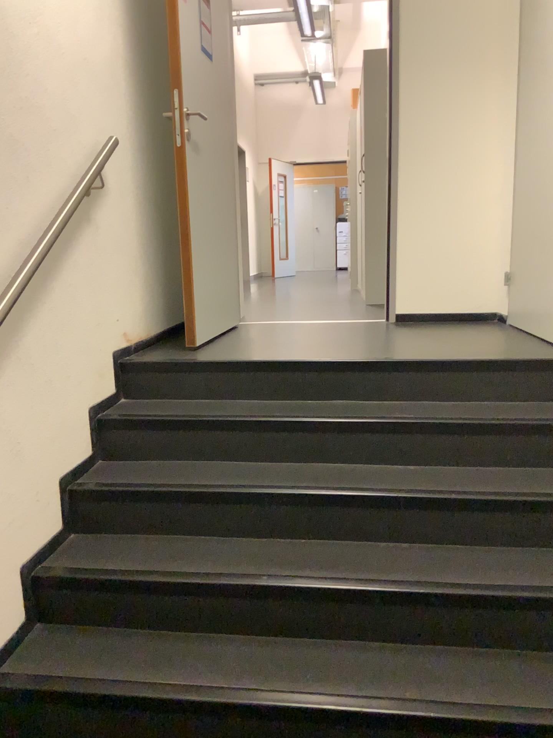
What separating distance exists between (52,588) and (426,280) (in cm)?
256

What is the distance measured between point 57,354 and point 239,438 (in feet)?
2.34

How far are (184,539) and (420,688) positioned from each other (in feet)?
2.81

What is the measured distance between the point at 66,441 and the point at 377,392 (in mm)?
1177

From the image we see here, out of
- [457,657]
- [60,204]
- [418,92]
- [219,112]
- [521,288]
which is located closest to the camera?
[457,657]

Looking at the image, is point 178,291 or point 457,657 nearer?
point 457,657

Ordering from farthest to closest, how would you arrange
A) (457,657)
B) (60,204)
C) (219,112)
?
(219,112) > (60,204) > (457,657)

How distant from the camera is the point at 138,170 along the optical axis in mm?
2854

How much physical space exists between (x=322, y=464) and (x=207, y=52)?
2028 mm

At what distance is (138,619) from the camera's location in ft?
5.94

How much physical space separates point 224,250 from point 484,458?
5.31 feet

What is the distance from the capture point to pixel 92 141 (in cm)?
228

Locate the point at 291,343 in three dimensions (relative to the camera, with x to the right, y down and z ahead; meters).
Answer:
(0.08, -0.09, 3.00)

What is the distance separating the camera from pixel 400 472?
6.81 ft

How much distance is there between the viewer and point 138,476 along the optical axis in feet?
6.97

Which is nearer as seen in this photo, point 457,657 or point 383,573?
point 457,657

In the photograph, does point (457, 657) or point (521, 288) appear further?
point (521, 288)

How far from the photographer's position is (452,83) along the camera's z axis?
11.0ft

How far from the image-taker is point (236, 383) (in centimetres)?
248

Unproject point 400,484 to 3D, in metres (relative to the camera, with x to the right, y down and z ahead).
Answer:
(0.41, 0.41, 2.01)

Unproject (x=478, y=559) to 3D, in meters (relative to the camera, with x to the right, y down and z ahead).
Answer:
(0.62, 0.60, 1.85)

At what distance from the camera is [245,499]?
6.70ft

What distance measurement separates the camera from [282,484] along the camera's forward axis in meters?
2.05
